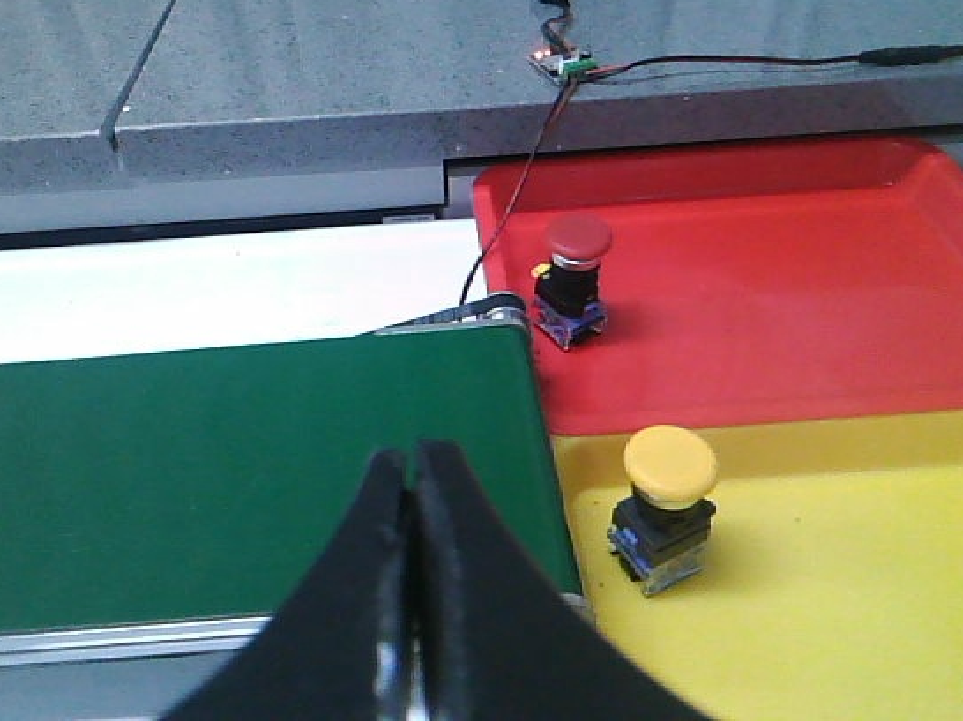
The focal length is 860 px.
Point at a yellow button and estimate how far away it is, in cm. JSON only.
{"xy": [671, 464], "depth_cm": 35.8}
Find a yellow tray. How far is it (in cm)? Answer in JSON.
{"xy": [828, 607], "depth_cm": 38.3}
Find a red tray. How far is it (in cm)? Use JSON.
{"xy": [789, 281], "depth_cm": 55.2}
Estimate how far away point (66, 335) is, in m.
0.57
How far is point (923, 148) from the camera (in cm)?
59.6
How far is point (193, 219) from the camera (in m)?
0.64
